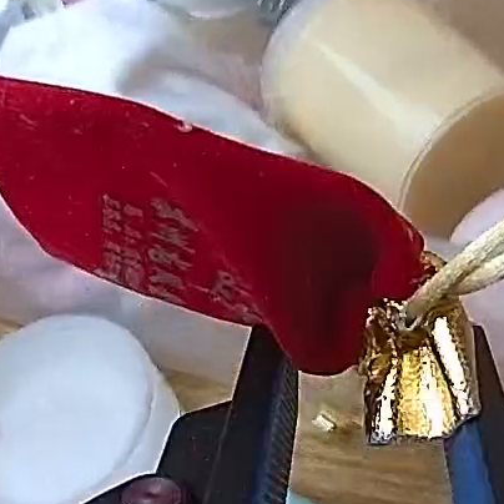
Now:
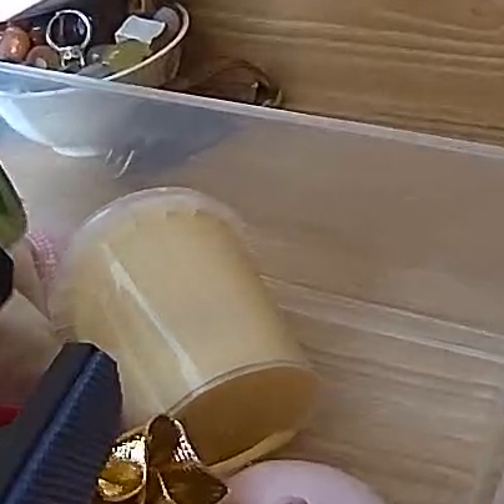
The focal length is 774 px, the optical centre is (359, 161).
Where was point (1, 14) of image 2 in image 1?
out of view
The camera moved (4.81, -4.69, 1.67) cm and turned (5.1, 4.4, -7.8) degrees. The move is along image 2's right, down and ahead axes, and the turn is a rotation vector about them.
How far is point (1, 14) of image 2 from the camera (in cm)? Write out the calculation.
In image 1: out of view, so can't triangulate
Estimated depth ≈ 33.4 cm
